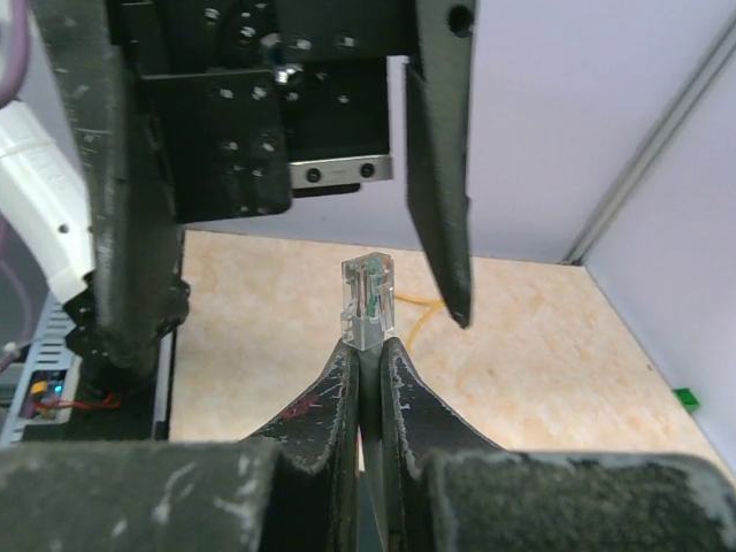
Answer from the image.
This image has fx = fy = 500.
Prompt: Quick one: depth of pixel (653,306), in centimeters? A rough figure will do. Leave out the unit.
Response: 81

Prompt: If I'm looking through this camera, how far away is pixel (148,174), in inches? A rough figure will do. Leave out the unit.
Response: 6

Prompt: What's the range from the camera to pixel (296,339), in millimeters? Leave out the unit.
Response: 607

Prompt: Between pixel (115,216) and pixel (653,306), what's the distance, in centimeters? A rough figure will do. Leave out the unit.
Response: 88

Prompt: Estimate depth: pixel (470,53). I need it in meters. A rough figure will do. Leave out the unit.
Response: 0.13

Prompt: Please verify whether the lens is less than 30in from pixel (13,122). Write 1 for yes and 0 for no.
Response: 1

